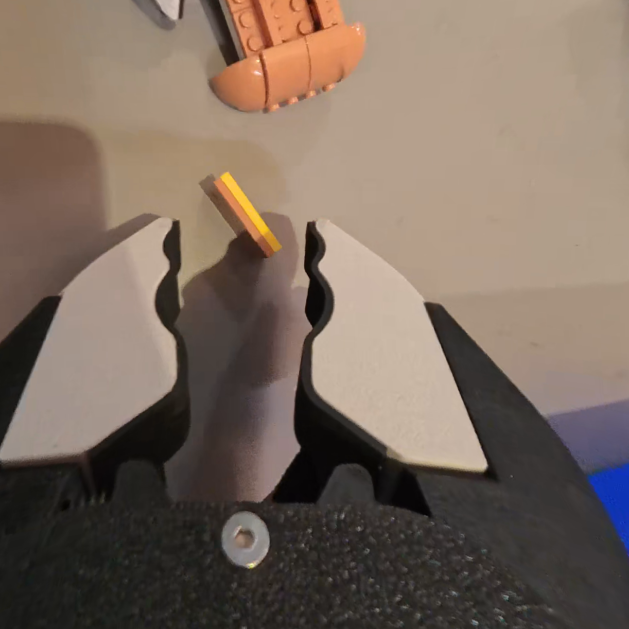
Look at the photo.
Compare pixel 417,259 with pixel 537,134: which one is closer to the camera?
Pixel 417,259 sits closer.

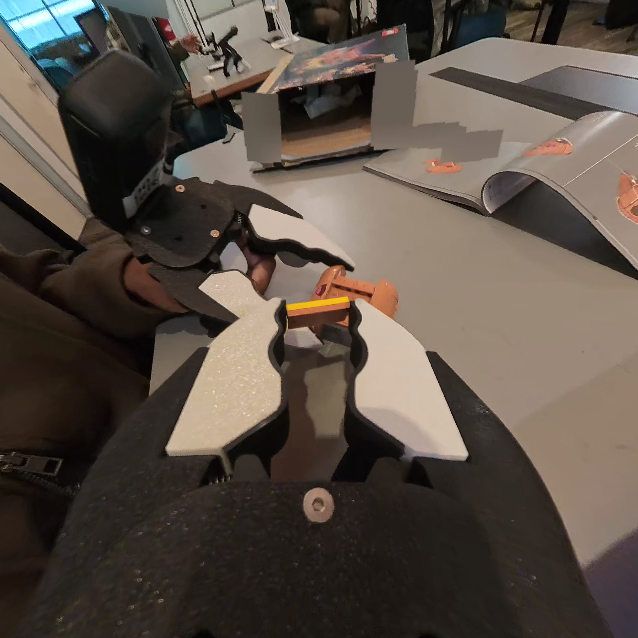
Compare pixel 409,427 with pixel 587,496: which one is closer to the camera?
Pixel 409,427 sits closer.

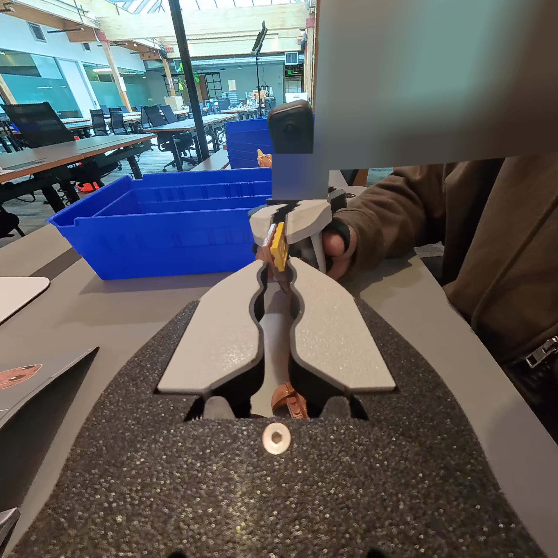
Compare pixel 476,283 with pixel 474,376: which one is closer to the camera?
Pixel 474,376 sits closer.

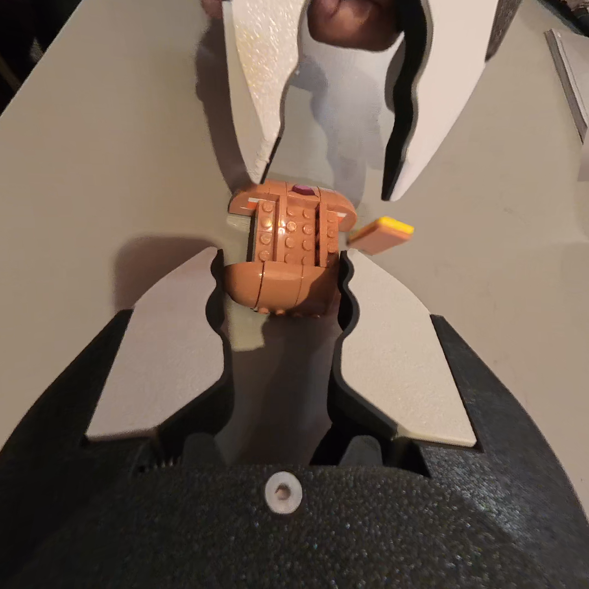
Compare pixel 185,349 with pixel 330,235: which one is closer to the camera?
Pixel 185,349 sits closer.

